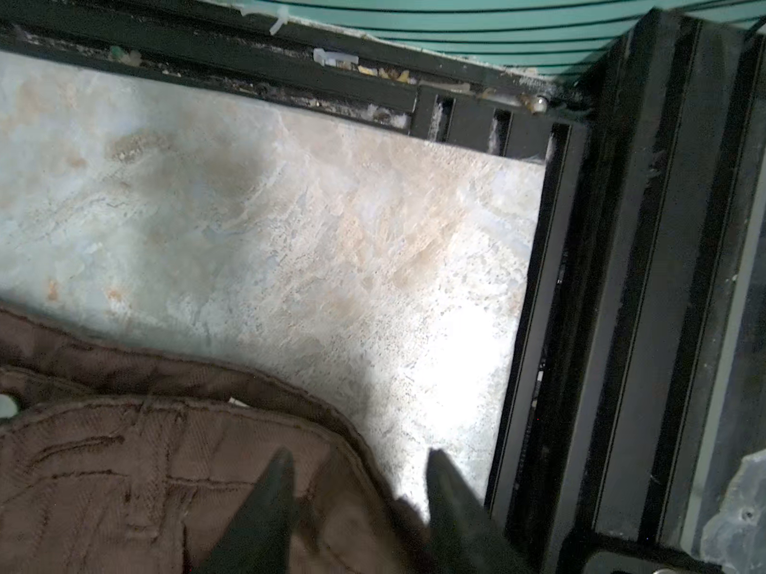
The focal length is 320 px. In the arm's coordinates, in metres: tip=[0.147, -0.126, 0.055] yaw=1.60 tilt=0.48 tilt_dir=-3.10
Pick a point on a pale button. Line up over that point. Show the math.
Pale button: at (0, 409)
Where the gripper would land: (355, 404)
Gap right in the image ≈ -0.139 m
Gap up in the image ≈ 0.005 m
Image right, in the arm's axes = (cos(yaw), sin(yaw)) = (cos(1.60), sin(1.60)) = (-0.029, 1.000)
Image up, in the arm's axes = (-sin(yaw), cos(yaw)) = (-1.000, -0.029)
Move = gap right × image right + gap up × image up = -0.139 × (-0.029, 1.000) + 0.005 × (-1.000, -0.029) = (-0.001, -0.139) m
New position = tip + move = (0.147, -0.126) + (-0.001, -0.139) = (0.146, -0.265) m
Length of the move = √((-0.001)² + (-0.139)²) = 0.139 m
Lined up to begin with (within 0.02 m)? 0.139 ≥ 0.02, so no
